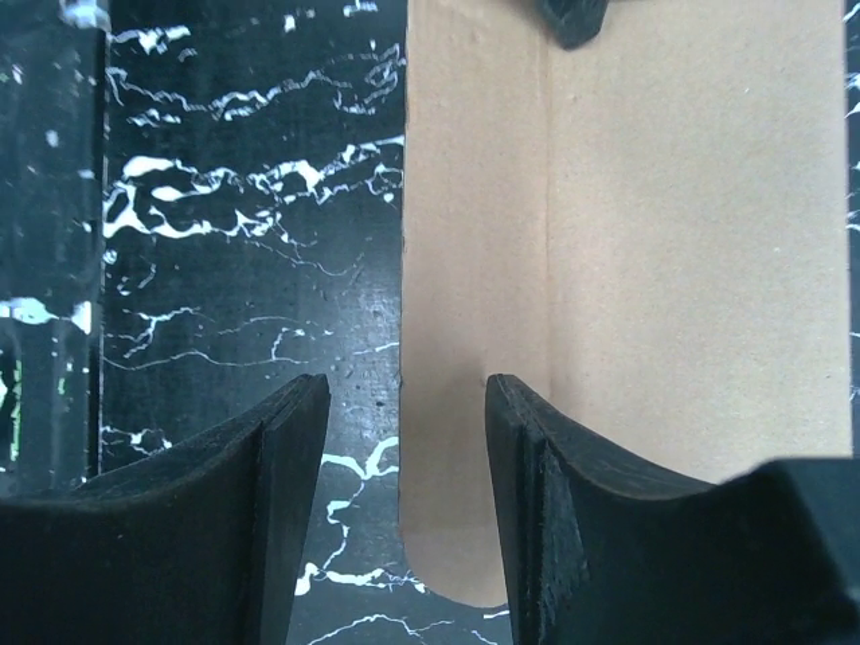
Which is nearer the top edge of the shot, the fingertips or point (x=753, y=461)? the fingertips
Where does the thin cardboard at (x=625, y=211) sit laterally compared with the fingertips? right by 72 mm
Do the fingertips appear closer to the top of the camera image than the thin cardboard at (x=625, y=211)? no
